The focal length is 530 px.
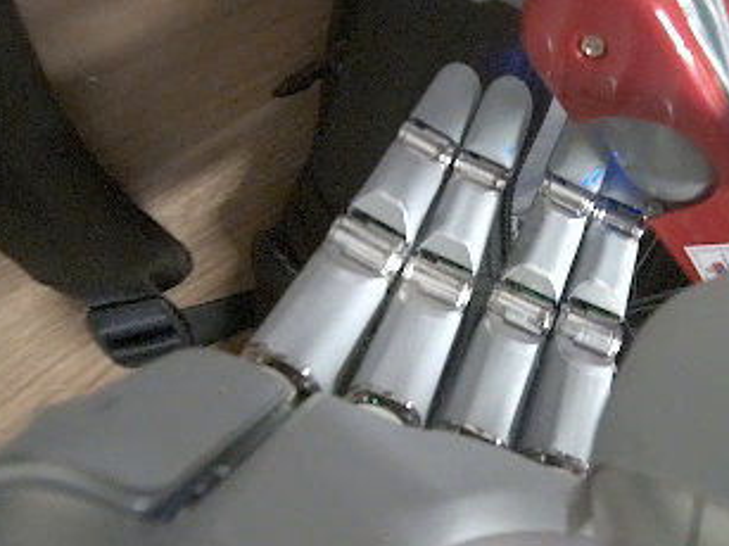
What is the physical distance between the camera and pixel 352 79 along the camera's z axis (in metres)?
0.215

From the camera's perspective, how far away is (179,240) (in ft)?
0.894

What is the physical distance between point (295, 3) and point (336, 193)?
69 millimetres

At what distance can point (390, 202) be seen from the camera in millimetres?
111

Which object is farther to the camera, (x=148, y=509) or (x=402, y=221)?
(x=402, y=221)

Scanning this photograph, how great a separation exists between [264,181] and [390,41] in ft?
0.329

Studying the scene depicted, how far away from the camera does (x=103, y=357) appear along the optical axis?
0.300 metres

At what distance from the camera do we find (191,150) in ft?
0.819

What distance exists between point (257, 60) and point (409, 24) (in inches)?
2.85

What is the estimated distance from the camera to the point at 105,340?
0.265 m

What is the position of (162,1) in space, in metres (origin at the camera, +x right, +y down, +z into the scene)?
(-0.064, -0.085, 0.212)

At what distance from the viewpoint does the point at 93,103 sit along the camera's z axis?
0.733 feet

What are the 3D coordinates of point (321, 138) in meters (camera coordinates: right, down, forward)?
(-0.015, -0.053, 0.248)

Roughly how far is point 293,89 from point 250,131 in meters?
0.026

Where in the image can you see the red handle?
(635,39)

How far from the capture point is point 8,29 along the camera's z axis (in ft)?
0.545

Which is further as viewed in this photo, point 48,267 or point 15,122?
point 48,267

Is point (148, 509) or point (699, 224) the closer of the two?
point (148, 509)
